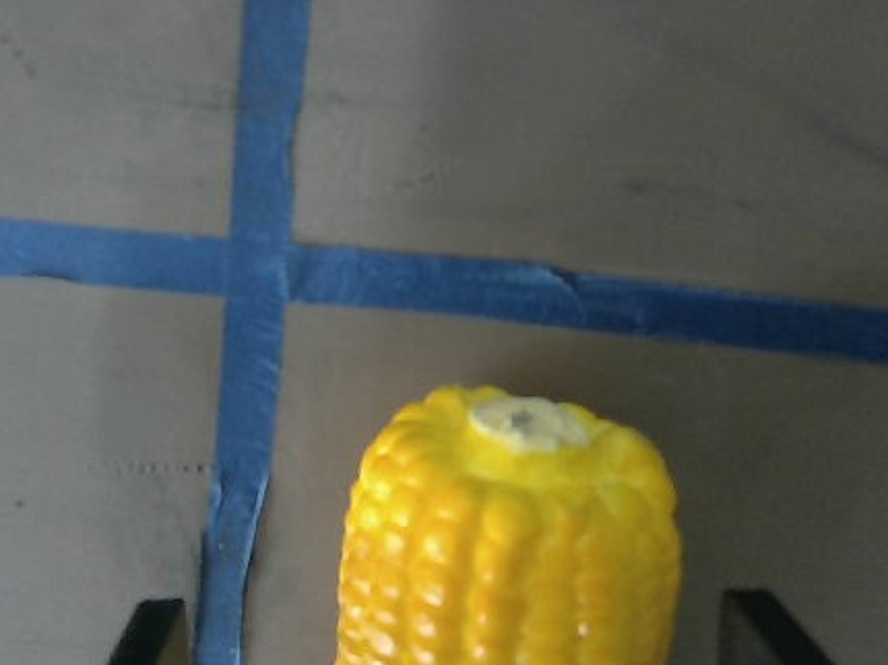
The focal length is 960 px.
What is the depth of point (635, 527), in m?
0.132
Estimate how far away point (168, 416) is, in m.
0.166
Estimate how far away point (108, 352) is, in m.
0.163
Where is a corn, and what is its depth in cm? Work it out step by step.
Pixel: (513, 556)
Edge pixels: (339, 576), (673, 600)
Size in the image = sqrt((673 - 339)^2 + (600 - 576)^2) = 335 px
Physical size ≈ 4.9 cm
Distance = focal length * physical size / size in the image = 960 * 4.9 / 335 = 14.0 cm
